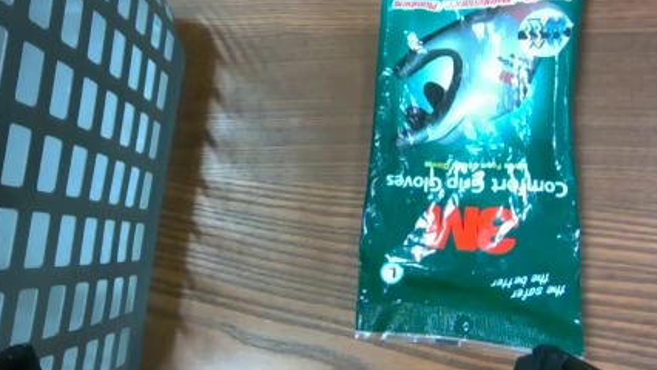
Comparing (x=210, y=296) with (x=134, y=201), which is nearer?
(x=134, y=201)

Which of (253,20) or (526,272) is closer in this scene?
(526,272)

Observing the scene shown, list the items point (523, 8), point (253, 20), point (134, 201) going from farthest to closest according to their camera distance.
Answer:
point (253, 20) > point (523, 8) > point (134, 201)

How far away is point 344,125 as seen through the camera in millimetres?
382

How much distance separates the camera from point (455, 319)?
0.33m

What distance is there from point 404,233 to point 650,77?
0.19 meters

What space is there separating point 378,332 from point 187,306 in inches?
5.92

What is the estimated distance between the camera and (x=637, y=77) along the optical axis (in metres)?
0.35

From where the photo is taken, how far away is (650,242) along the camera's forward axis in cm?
33.6

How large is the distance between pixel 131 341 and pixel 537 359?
0.33m

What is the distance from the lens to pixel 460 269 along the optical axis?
1.111 feet

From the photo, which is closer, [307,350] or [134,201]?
[134,201]

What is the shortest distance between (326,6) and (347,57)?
4.7 cm

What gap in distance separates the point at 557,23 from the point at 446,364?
24.0cm

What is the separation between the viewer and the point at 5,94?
19.4 centimetres

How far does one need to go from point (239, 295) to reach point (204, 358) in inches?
2.22

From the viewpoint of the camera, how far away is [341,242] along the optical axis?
0.37 metres

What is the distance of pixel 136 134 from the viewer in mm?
320

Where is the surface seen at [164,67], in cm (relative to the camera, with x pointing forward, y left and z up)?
(35.4, 11.9, 8.5)

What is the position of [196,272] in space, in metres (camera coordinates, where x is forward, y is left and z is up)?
(0.385, 0.104, -0.069)

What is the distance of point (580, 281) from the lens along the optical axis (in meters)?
0.34

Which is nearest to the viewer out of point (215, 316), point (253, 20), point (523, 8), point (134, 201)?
point (134, 201)

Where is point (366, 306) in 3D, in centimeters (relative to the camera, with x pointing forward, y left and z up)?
(34.5, -2.5, -8.3)
